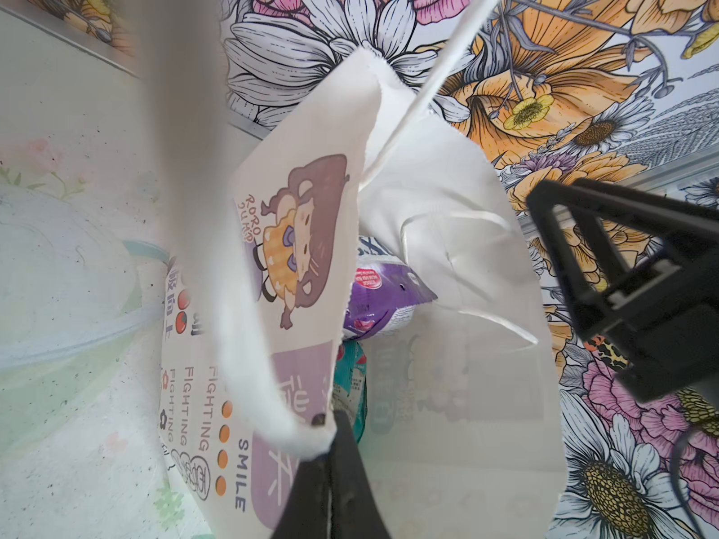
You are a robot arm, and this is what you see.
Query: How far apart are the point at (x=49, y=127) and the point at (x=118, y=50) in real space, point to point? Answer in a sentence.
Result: They're about 14.0cm apart.
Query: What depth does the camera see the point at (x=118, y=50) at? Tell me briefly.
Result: Around 32.2cm.
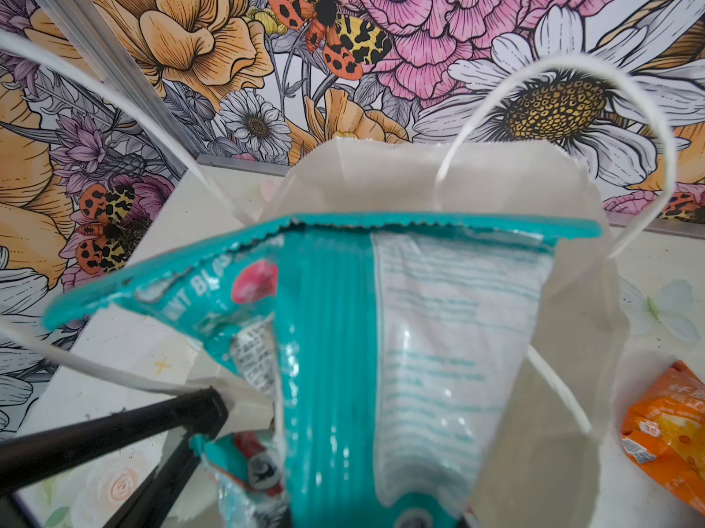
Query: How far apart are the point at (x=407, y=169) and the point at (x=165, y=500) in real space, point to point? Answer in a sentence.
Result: They're about 17.7cm apart.
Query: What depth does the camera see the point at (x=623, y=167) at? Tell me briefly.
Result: Around 38.0cm.
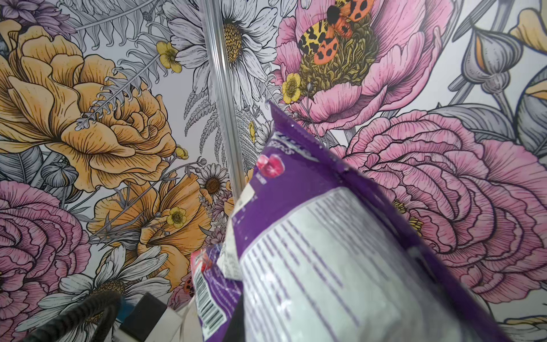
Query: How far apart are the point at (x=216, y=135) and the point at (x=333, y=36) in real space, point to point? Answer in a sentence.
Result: They're about 41.5cm apart.
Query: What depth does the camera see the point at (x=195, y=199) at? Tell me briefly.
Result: Around 61.8cm.
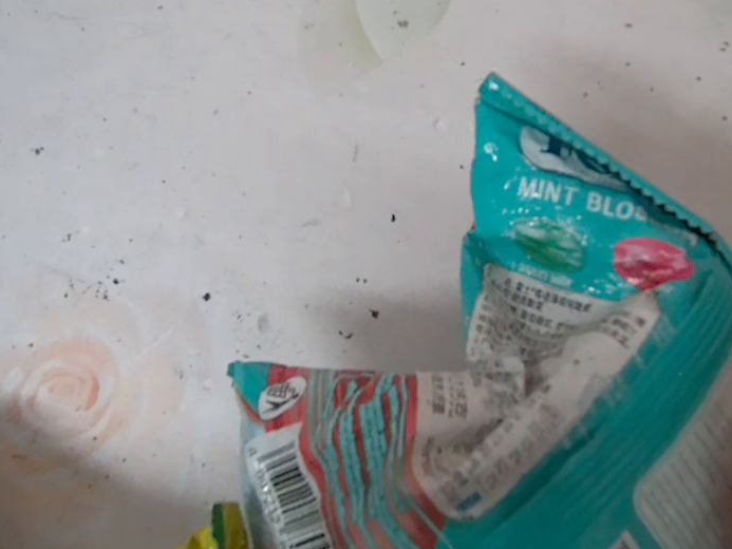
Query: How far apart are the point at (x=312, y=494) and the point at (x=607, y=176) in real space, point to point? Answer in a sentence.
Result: They're about 8.8cm apart.
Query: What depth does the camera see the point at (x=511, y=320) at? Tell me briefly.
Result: Around 15.5cm.
